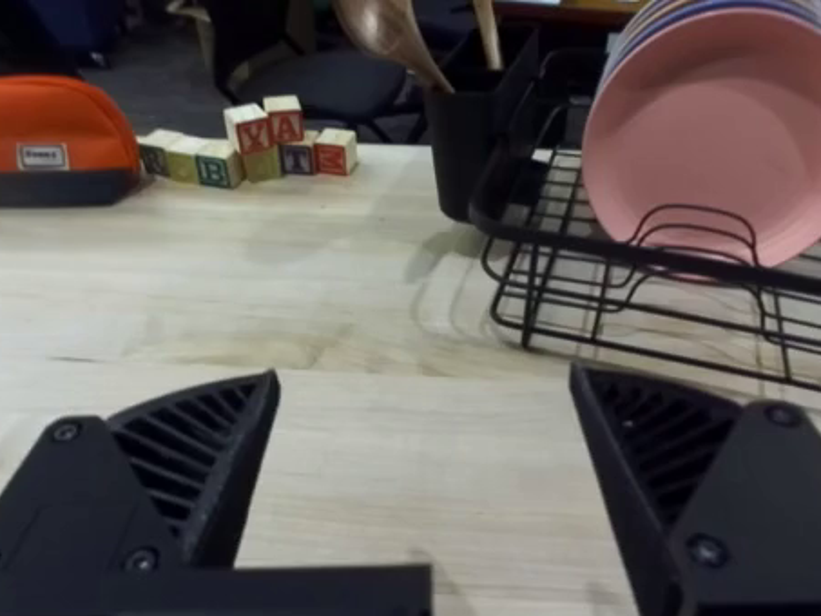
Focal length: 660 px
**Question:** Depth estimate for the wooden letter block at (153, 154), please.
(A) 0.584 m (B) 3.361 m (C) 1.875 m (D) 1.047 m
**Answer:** A

